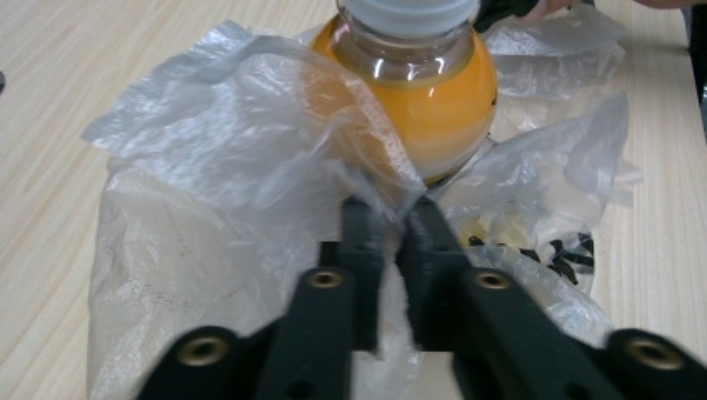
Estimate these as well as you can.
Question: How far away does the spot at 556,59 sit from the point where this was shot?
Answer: 25.1 cm

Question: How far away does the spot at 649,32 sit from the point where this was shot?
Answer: 29.1 cm

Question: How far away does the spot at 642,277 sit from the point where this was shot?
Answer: 20.3 cm

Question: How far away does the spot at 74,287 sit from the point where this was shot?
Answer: 20.1 cm

